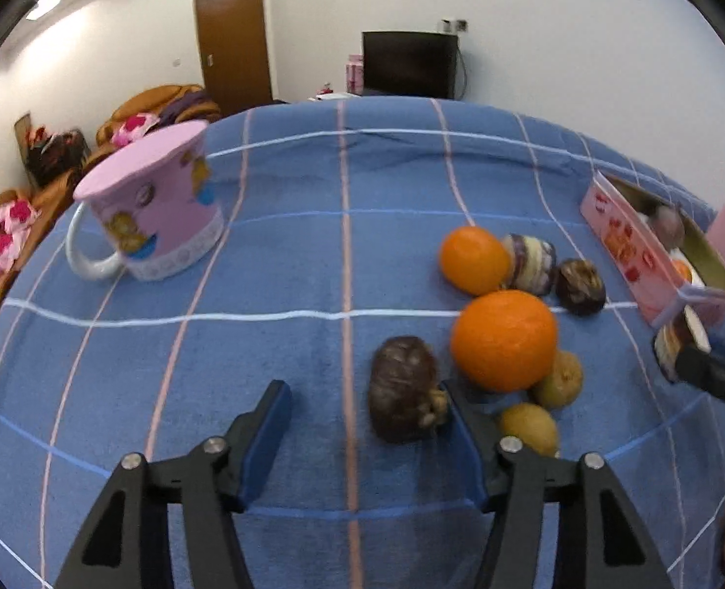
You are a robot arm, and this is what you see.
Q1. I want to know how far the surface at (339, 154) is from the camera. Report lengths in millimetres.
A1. 237 millimetres

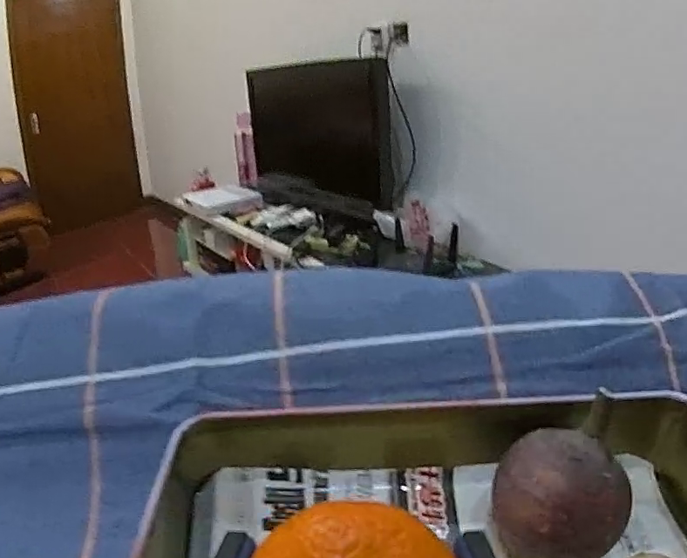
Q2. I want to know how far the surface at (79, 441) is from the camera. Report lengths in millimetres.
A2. 209 millimetres

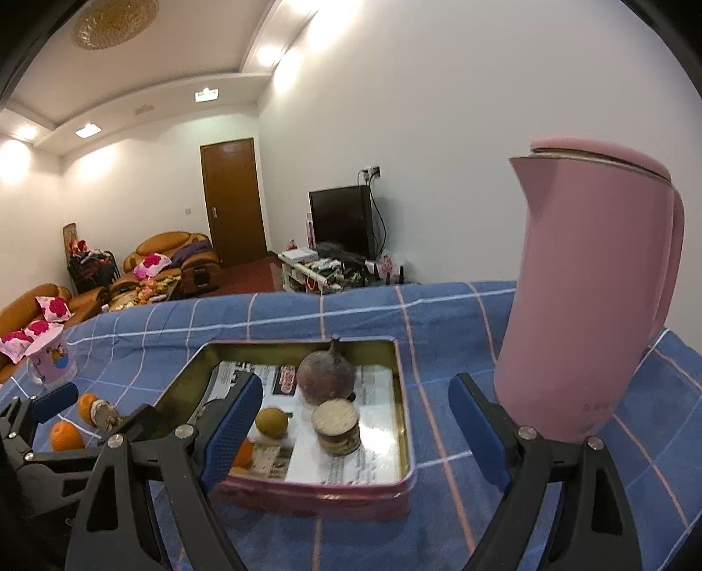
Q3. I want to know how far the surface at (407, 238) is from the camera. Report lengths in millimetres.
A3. 1446 millimetres

